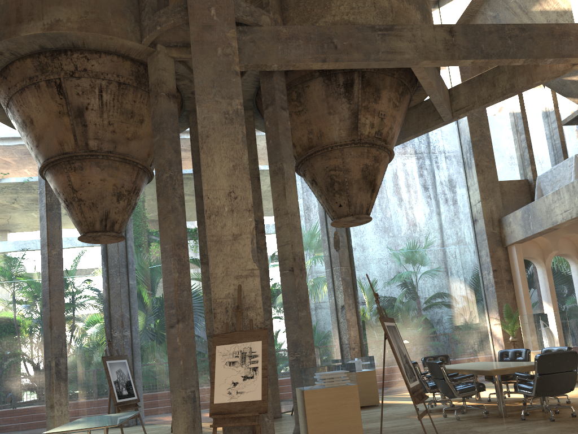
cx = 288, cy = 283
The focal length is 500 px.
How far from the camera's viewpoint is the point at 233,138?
6.54m

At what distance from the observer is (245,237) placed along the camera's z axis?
250 inches

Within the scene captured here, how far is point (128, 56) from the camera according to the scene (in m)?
8.21

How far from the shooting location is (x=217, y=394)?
18.3ft

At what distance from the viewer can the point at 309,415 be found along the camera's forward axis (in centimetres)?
650

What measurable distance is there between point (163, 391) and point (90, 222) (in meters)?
30.7

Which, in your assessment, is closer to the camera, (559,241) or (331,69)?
(331,69)

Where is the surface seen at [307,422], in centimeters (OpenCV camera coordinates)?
(24, 181, 648)

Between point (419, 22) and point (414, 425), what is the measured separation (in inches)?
267

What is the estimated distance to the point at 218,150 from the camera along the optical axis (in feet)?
21.3

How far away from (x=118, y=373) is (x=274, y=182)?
4617mm

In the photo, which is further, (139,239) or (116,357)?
(139,239)

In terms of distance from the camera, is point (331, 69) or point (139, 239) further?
point (139, 239)

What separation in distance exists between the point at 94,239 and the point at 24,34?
3.37m

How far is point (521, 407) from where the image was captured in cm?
796

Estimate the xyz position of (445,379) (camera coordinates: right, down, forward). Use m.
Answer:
(2.32, 1.42, 7.39)

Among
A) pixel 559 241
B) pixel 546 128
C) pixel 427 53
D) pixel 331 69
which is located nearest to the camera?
pixel 427 53

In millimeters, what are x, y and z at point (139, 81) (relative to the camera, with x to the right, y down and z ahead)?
(-2554, -3457, 8454)

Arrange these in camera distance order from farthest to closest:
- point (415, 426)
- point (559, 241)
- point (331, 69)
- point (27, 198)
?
1. point (27, 198)
2. point (559, 241)
3. point (331, 69)
4. point (415, 426)

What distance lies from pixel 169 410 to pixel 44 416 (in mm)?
8514

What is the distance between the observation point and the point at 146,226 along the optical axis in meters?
44.8

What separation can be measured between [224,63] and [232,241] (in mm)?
2466

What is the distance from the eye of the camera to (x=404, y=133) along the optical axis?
11108 millimetres
